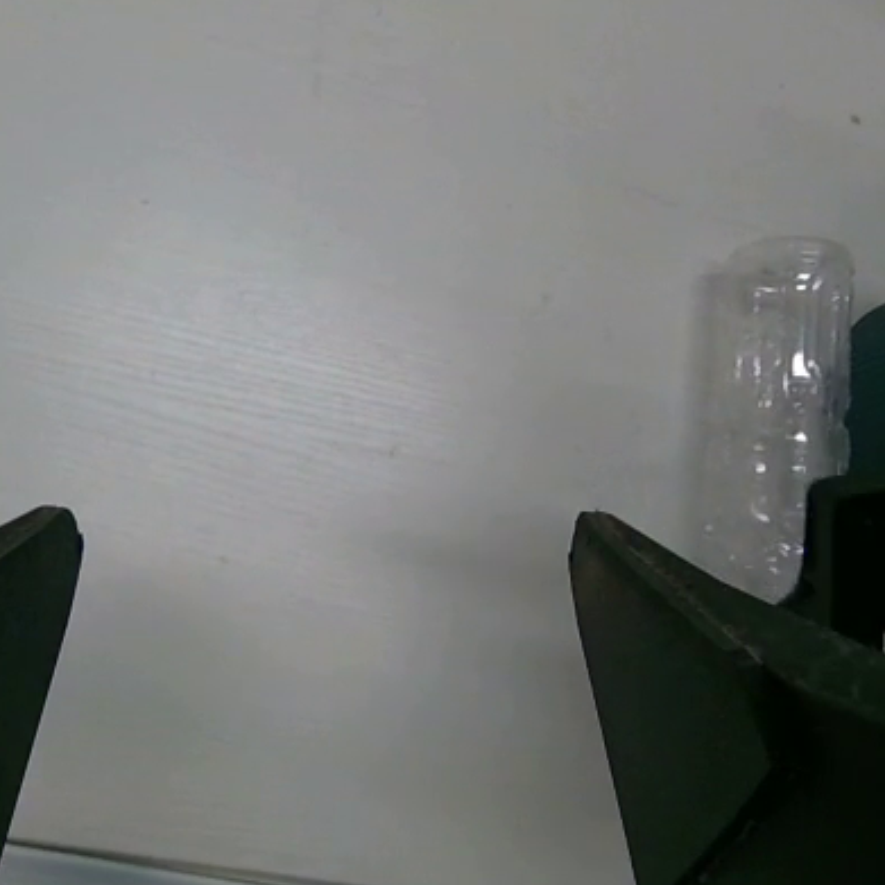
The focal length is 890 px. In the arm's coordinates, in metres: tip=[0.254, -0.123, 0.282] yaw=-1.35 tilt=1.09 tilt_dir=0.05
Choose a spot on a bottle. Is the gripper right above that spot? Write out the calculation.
Bottle: at (779, 297)
Going straight down, the gripper lands at: (168, 569)
Gap right in the image ≈ 0.336 m
Gap up in the image ≈ 0.154 m
Image right, in the arm's axes = (cos(yaw), sin(yaw)) = (cos(-1.35), sin(-1.35)) = (0.219, -0.976)
Image up, in the arm's axes = (-sin(yaw), cos(yaw)) = (0.976, 0.219)
Move = gap right × image right + gap up × image up = 0.336 × (0.219, -0.976) + 0.154 × (0.976, 0.219) = (0.224, -0.294) m
Goal = tip + move = (0.254, -0.123) + (0.224, -0.294) = (0.478, -0.417) m
Length of the move = √(0.224² + (-0.294)²) = 0.370 m
Lined up (within 0.02 m)? 0.370 ≥ 0.02, so no
